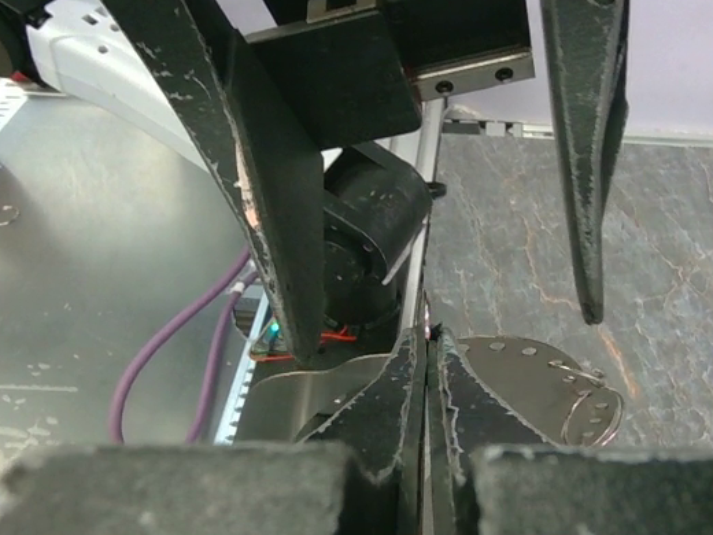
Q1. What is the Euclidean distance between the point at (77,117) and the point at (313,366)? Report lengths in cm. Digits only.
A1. 42.5

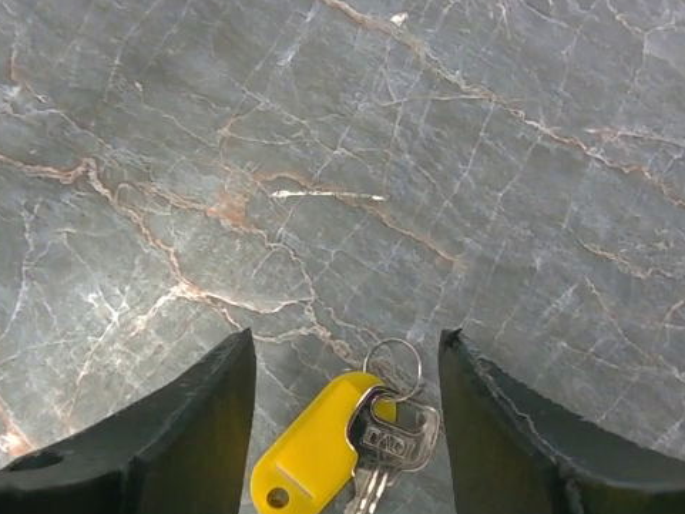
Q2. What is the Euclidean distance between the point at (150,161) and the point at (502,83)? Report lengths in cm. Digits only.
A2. 10.8

